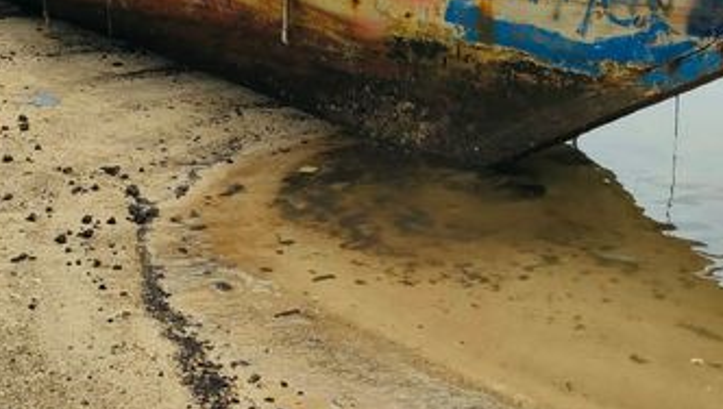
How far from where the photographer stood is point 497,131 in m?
7.62

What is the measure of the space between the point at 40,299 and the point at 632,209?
4501mm

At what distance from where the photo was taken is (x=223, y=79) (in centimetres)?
978

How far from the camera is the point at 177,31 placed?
973 centimetres

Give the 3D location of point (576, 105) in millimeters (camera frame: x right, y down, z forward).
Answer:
(1519, -700, 7101)

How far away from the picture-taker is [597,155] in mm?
9342

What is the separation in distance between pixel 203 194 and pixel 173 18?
3.13 m

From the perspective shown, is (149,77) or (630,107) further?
(149,77)

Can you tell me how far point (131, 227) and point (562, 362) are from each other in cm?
278

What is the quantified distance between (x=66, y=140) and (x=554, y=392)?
181 inches

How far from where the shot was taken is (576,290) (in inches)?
235

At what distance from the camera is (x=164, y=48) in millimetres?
10140

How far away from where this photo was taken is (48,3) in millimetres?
11517

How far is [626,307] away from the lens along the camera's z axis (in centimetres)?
579

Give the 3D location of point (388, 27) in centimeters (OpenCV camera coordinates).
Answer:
(21, -135, 769)

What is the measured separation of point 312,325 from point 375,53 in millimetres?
3242

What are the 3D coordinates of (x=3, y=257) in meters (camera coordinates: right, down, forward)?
(-1.90, 0.28, 5.54)

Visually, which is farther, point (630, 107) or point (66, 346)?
point (630, 107)

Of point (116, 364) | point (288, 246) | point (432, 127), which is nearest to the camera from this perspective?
point (116, 364)

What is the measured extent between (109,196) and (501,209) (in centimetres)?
270

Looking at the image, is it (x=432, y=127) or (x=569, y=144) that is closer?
(x=432, y=127)

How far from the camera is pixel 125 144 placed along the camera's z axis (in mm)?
7982

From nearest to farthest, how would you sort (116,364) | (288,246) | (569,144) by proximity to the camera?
(116,364), (288,246), (569,144)
